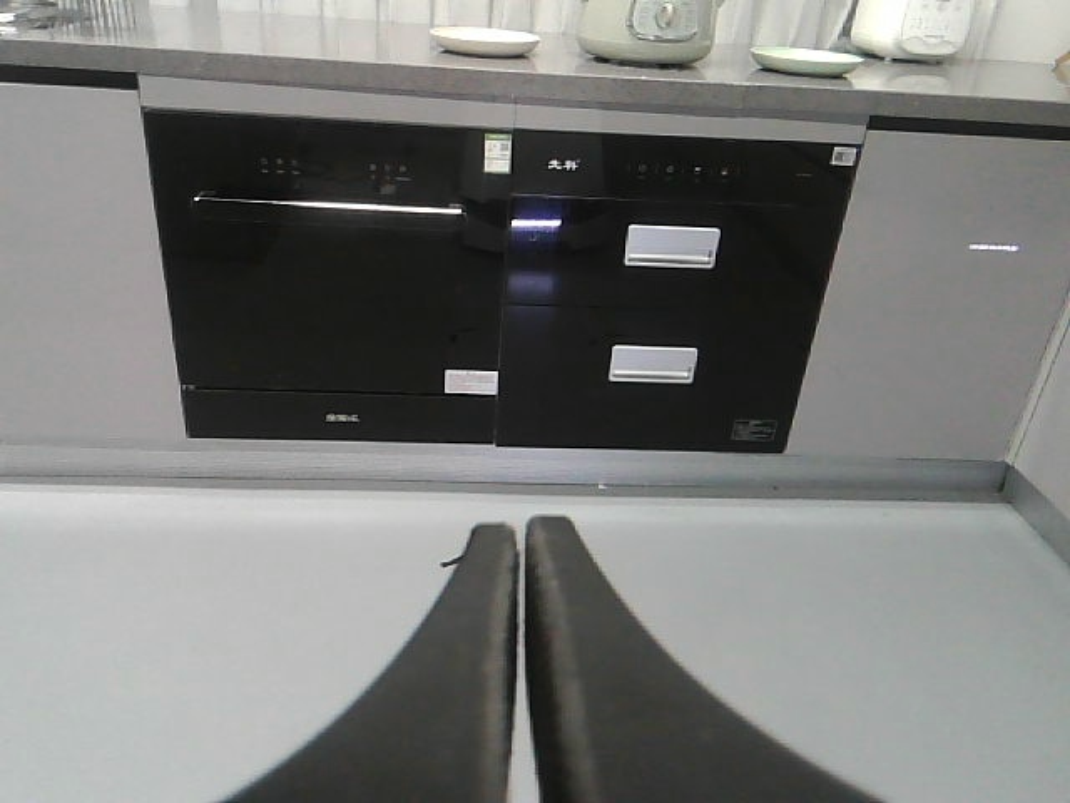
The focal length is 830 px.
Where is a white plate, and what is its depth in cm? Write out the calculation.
Pixel: (796, 62)
Endpoints: (752, 56), (855, 66)
Size in pixels = √((855 − 752)² + (66 − 56)²) = 103 px
True size ≈ 17.4 cm
Depth = focal length × true size / size in pixels = 830 × 17.4 / 103 = 140.2 cm
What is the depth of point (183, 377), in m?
1.510
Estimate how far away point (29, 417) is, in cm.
153.2
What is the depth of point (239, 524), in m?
1.532
